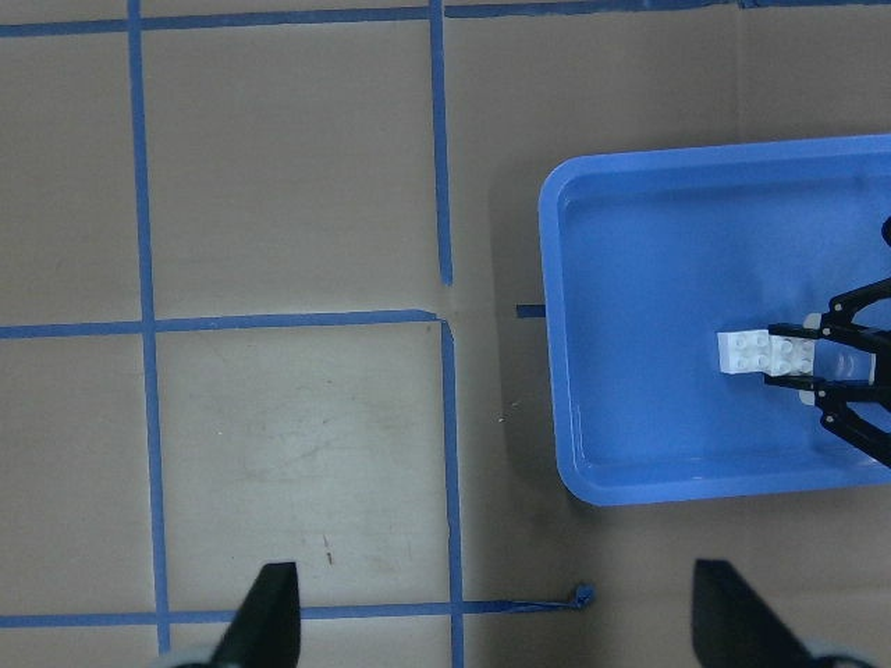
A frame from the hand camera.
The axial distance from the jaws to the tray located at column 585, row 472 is 333 millimeters.
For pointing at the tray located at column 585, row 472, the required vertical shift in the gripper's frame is down.
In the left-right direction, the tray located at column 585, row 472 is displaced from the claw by 90 millimeters to the right.
